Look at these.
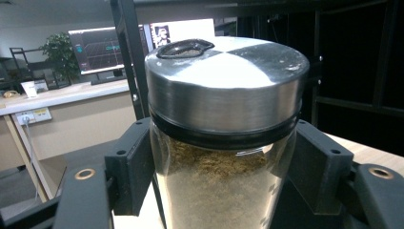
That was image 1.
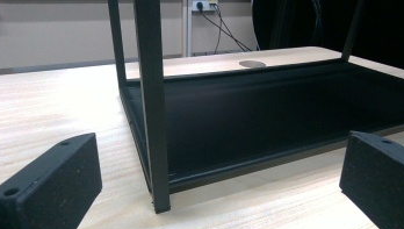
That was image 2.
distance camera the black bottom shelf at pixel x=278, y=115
0.29 meters
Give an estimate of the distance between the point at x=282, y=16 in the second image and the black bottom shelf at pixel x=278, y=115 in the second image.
1.30 meters
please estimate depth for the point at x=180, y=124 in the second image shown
0.26 meters
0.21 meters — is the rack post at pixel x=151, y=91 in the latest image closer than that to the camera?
Yep
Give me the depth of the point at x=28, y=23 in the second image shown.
1.22 meters
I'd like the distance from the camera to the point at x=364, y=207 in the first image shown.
0.06 meters
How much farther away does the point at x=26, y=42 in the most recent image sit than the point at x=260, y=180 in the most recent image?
1.04 meters
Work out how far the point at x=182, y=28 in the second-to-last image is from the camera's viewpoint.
1.90 meters
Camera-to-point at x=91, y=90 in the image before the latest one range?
1.39 meters
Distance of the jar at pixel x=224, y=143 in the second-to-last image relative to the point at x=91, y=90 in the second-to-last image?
1.53 meters
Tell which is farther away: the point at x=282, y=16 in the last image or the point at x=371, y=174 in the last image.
The point at x=282, y=16 in the last image
